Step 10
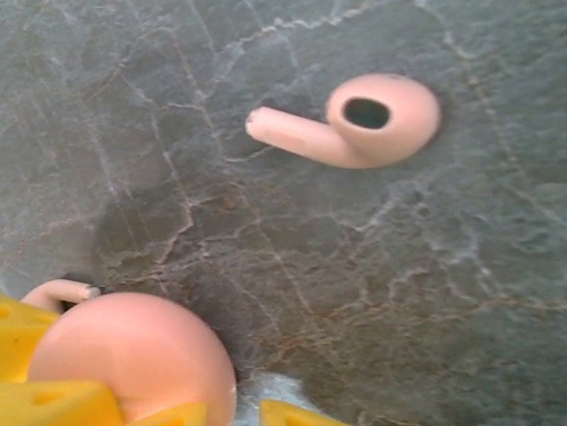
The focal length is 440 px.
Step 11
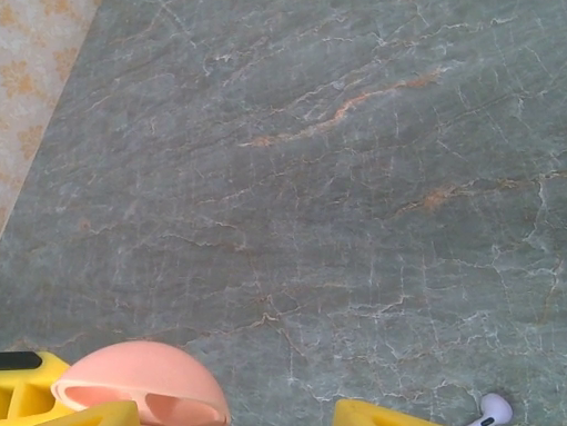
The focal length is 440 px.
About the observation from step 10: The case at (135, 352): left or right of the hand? Left.
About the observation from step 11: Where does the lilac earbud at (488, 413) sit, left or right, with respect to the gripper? Right.
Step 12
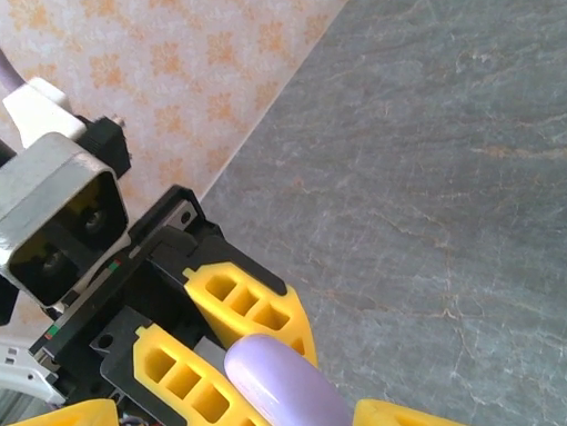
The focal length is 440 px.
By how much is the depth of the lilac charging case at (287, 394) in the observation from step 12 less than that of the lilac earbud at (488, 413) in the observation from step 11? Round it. 0.10 m.
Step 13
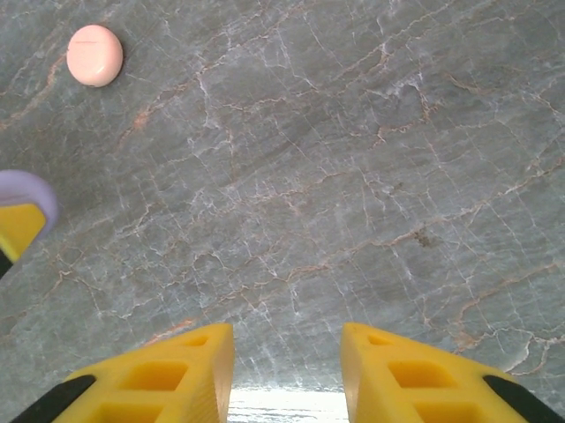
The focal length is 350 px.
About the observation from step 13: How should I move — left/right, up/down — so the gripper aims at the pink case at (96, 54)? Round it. Left 0.15 m and up 0.06 m.
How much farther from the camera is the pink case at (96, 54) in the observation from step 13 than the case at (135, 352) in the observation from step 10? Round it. 0.18 m.
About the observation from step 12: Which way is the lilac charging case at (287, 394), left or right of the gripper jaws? Right.
